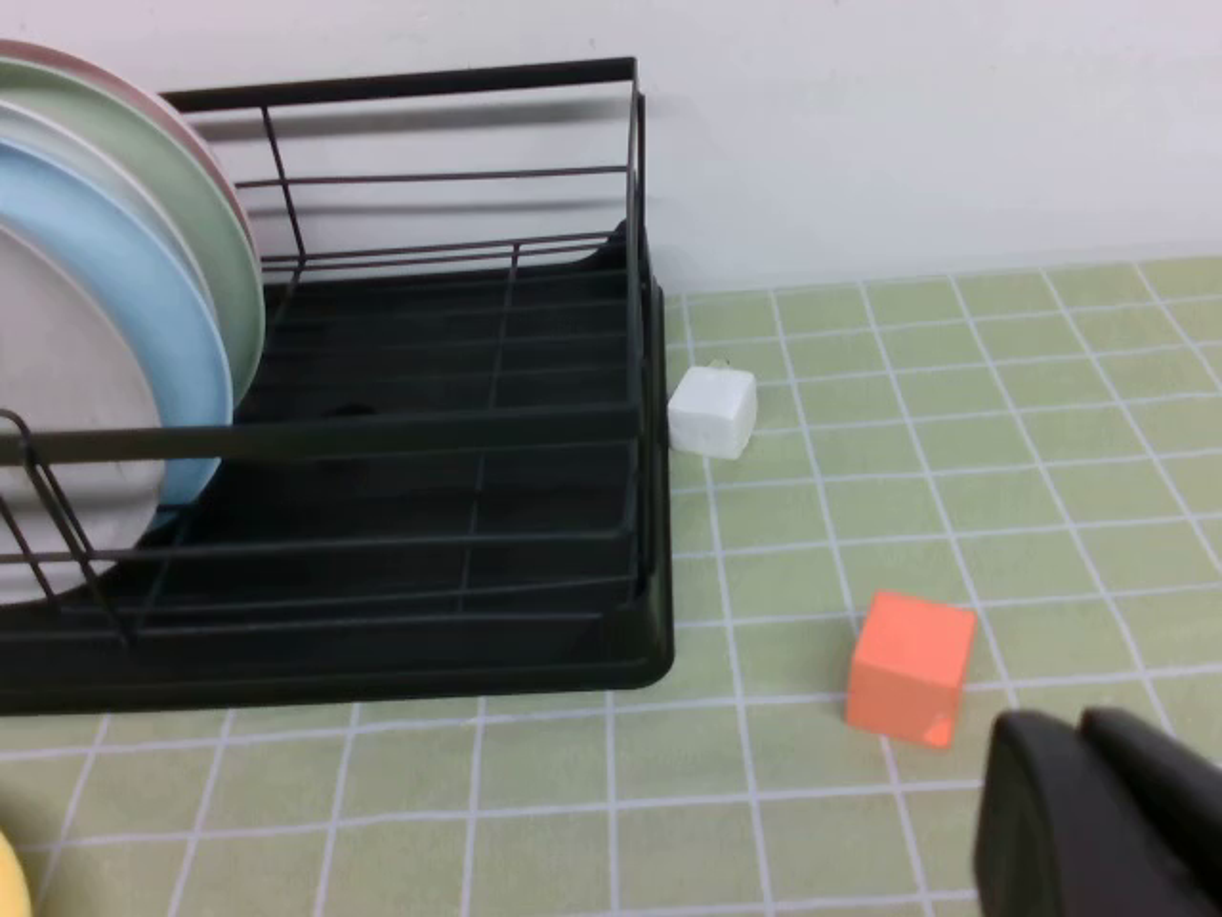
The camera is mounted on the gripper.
Estimate the orange cube's real width, not how big it looks in the image. (in mm) 39
what depth is the orange cube at
(in mm) 409
